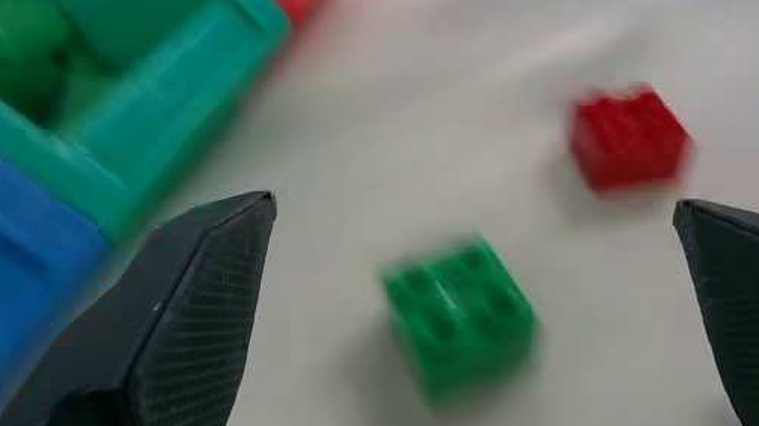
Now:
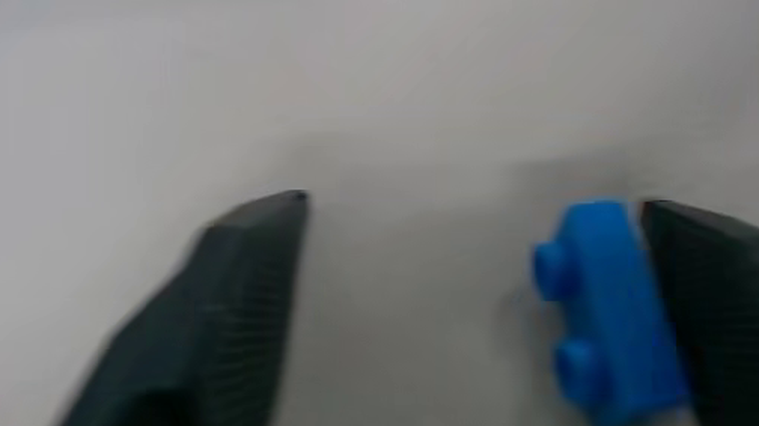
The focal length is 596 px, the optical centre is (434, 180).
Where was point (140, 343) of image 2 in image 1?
on the gripper
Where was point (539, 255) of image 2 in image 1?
out of view
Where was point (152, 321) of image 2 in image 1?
on the gripper
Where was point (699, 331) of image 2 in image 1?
on the gripper
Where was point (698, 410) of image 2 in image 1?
on the gripper
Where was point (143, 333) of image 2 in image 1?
on the gripper
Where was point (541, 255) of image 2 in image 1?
out of view
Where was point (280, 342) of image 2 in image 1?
on the gripper
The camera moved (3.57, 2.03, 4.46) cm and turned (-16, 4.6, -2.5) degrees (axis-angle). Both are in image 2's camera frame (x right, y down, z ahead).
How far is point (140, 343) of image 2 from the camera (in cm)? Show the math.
In image 1: it moves with the camera, so can't triangulate
Depth by eye ≈ 6.3 cm
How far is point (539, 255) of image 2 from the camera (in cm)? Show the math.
In image 1: out of view, so can't triangulate
Depth by eye ≈ 9.2 cm
